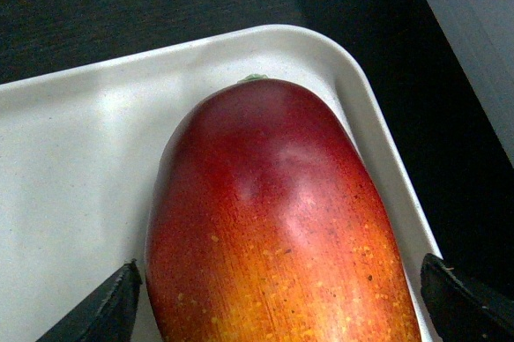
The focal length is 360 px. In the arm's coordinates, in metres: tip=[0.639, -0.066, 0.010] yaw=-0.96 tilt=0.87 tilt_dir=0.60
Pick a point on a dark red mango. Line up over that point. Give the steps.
Dark red mango: pixel (282, 259)
Going straight down, the gripper lands at: (277, 265)
Offset right in the picture ≈ -0.001 m
Offset up in the picture ≈ -0.003 m
Picture right, in the arm's axes = (cos(yaw), sin(yaw)) = (cos(-0.96), sin(-0.96)) = (0.574, -0.819)
Picture up, in the arm's axes = (-sin(yaw), cos(yaw)) = (0.819, 0.574)
Move = offset right * picture right + offset up * picture up = -0.001 * (0.574, -0.819) + (-0.003) * (0.819, 0.574) = (-0.003, -0.001) m
Goal = tip + move = (0.639, -0.066) + (-0.003, -0.001) = (0.636, -0.067) m
Distance to move = sqrt((-0.003)^2 + (-0.001)^2) = 0.003 m
Already lined up (within 0.02 m)? 0.003 < 0.02, so yes
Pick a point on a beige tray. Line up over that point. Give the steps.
Beige tray: pixel (45, 189)
Going straight down, the gripper lands at: (277, 265)
Offset right in the picture ≈ -0.080 m
Offset up in the picture ≈ 0.030 m
Picture right, in the arm's axes = (cos(yaw), sin(yaw)) = (cos(-0.96), sin(-0.96)) = (0.574, -0.819)
Picture up, in the arm's axes = (-sin(yaw), cos(yaw)) = (0.819, 0.574)
Move = offset right * picture right + offset up * picture up = -0.080 * (0.574, -0.819) + 0.030 * (0.819, 0.574) = (-0.021, 0.083) m
Goal = tip + move = (0.639, -0.066) + (-0.021, 0.083) = (0.618, 0.017) m
Distance to move = sqrt((-0.021)^2 + 0.083^2) = 0.086 m
Already lined up (within 0.02 m)? 0.086 >= 0.02, so no
